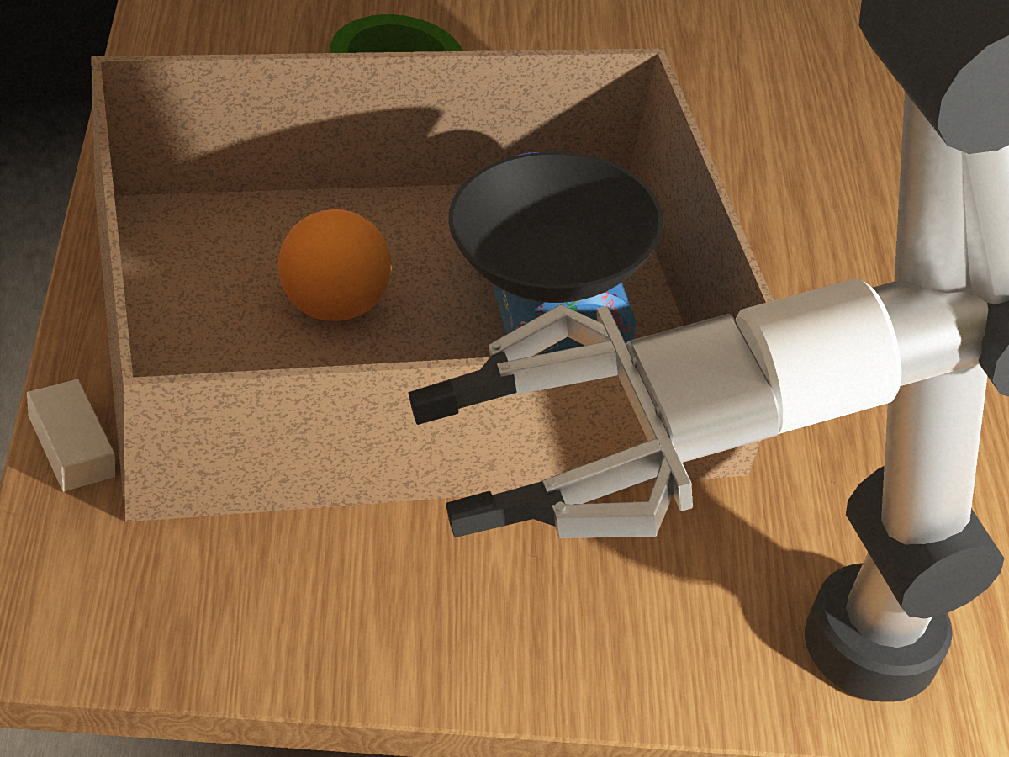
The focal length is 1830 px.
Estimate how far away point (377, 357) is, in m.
1.221
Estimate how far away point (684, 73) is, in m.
1.498
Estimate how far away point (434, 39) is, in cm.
140.4
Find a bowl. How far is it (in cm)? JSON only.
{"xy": [555, 224], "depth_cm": 120.6}
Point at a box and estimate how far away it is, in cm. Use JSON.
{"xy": [71, 435], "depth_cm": 111.1}
